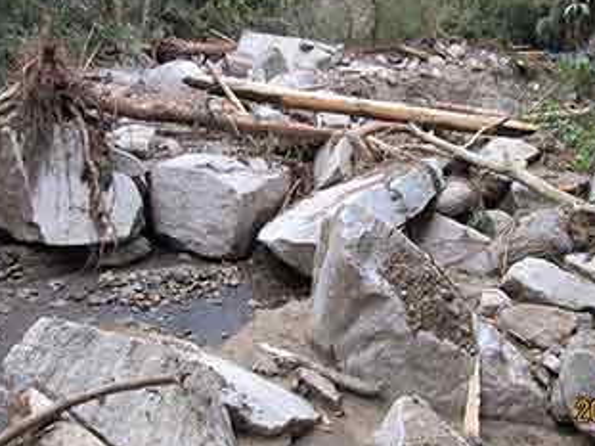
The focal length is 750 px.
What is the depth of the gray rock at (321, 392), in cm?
288.3
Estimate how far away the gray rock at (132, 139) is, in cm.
492.4
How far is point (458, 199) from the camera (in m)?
4.555
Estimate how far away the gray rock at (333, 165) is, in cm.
485.5
